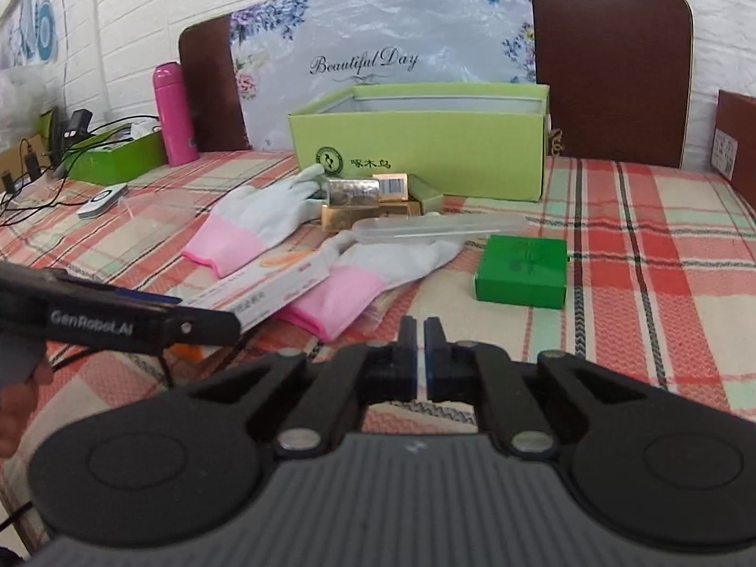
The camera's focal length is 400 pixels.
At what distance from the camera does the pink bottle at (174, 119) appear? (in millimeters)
about 618 millimeters
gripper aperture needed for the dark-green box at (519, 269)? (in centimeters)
about 5.9 centimeters
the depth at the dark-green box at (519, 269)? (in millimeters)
about 258 millimeters
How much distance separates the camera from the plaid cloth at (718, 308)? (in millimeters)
about 220 millimeters
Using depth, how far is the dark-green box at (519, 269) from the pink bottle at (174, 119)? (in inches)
about 26.2 inches
